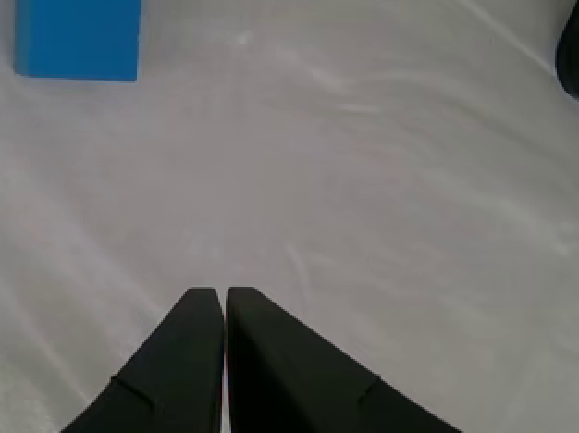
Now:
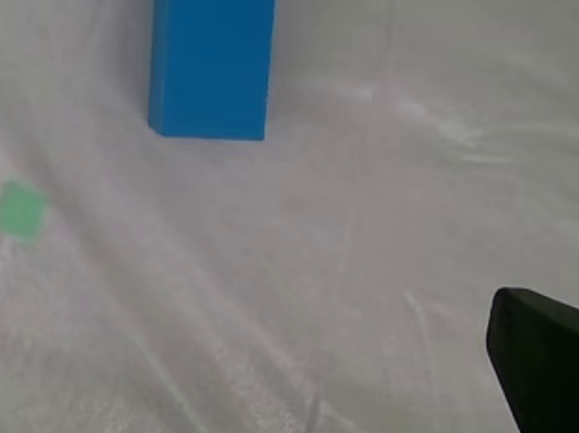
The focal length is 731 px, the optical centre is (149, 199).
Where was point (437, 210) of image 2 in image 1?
[310, 159]
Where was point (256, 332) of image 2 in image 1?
[134, 290]
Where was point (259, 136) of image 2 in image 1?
[132, 76]
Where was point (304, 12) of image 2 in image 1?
out of view
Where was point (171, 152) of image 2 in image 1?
[39, 101]
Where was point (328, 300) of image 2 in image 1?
[206, 254]
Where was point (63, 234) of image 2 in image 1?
out of view
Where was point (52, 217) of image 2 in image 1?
out of view
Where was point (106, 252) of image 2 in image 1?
out of view
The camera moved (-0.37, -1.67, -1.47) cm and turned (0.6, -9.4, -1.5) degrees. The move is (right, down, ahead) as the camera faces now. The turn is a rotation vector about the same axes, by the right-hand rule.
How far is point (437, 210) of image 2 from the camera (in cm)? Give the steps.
In image 1: (310, 159)
Lens distortion: small
Without the rotation = (310, 159) rotated by (-0.6, 9.4, 1.5) degrees = (443, 171)
Shift in y = 171 − 210 = -39 px
Pixels from centre = 171 − 199 = -28 px
Depth = (focal length × move down − pixels from centre × move ahead) ÷ shift = (731 × (-1.67) − (-28) × (-1.47)) ÷ (-39) = (-1220.77 − 41.16) ÷ (-39) = -1261.93 ÷ (-39) = 32.4 cm
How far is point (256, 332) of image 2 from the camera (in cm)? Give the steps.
In image 1: (134, 290)
Lens distortion: small
Without the rotation = (134, 290) rotated by (-0.6, 9.4, 1.5) degrees = (252, 300)
Shift in y = 300 − 332 = -32 px
Pixels from centre = 300 − 199 = 101 px
Depth = (focal length × move down − pixels from centre × move ahead) ÷ shift = (731 × (-1.67) − 101 × (-1.47)) ÷ (-32) = (-1220.77 − (-148.47)) ÷ (-32) = -1072.3 ÷ (-32) = 33.5 cm
